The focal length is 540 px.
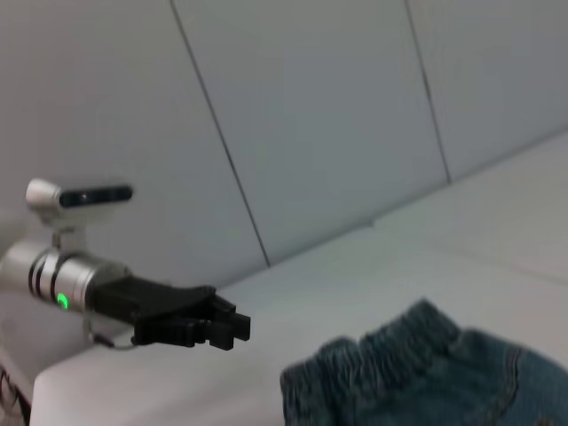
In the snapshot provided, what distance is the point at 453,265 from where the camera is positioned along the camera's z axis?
0.678 m

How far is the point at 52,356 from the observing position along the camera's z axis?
0.825 m

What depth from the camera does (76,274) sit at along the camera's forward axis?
50.1 cm

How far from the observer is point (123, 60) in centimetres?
74.7

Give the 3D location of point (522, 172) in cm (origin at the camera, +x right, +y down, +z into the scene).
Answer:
(39.6, -7.1, 92.4)

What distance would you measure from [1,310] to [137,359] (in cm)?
22.5

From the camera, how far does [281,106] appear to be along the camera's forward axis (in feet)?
2.765

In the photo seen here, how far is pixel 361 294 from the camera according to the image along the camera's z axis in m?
0.690

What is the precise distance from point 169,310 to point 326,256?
425 mm

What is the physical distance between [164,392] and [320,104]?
493mm

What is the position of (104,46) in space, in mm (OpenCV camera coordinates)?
(-252, -228, 735)

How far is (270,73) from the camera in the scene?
825 mm

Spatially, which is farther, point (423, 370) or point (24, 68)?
point (24, 68)

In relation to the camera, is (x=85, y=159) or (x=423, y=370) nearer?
(x=423, y=370)

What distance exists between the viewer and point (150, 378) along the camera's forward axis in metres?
0.667

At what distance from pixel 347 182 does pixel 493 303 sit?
0.396m

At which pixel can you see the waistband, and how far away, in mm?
(399, 373), 428 mm

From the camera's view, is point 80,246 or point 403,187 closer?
point 80,246
